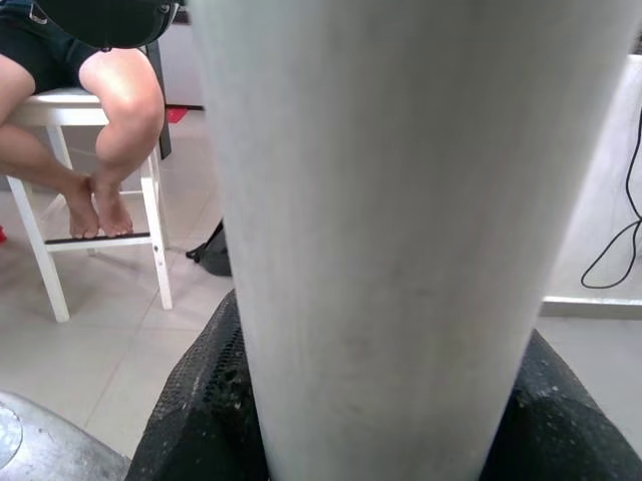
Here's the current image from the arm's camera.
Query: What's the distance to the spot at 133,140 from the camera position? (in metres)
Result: The z-distance from the camera to the spot at 133,140 is 0.942 metres.
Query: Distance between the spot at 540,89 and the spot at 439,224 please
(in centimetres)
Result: The spot at 540,89 and the spot at 439,224 are 1.7 centimetres apart.
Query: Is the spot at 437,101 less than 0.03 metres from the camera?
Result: No.
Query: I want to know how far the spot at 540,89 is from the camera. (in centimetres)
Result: The distance between the lens and the spot at 540,89 is 4.1 centimetres.
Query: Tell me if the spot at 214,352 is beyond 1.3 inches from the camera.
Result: Yes.
